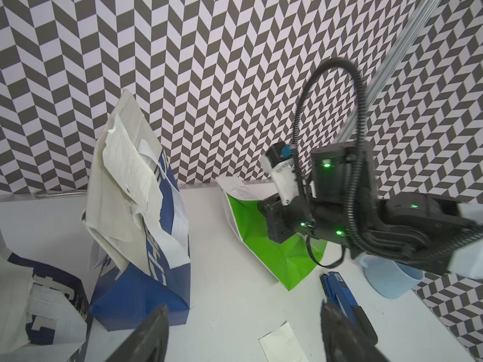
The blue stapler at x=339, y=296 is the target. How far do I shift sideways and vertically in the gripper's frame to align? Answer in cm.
Go 22.0 centimetres right and 28.8 centimetres down.
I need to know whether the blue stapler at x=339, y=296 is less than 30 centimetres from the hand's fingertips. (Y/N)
N
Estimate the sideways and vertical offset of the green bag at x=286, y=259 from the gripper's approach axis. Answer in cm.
The gripper should go 9.8 centimetres right and 18.8 centimetres down.
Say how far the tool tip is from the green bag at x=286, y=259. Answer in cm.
31.2 centimetres from the fingertips.
